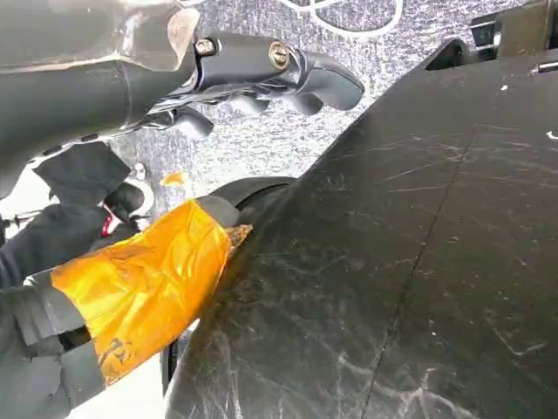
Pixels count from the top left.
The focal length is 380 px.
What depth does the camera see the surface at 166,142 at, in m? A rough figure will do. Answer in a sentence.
The surface at 166,142 is at a depth of 0.95 m.

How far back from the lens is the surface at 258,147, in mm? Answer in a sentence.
Relative to the camera, the surface at 258,147 sits at a depth of 787 mm.

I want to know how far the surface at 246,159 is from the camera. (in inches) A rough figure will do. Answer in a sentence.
From where the picture was taken, the surface at 246,159 is about 32 in away.

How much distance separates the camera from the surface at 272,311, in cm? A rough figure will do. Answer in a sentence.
Along the camera's viewing axis, the surface at 272,311 is 8 cm out.

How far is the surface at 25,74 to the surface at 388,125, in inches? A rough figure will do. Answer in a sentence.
The surface at 25,74 and the surface at 388,125 sit about 4 in from each other.

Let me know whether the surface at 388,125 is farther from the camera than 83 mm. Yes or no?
yes

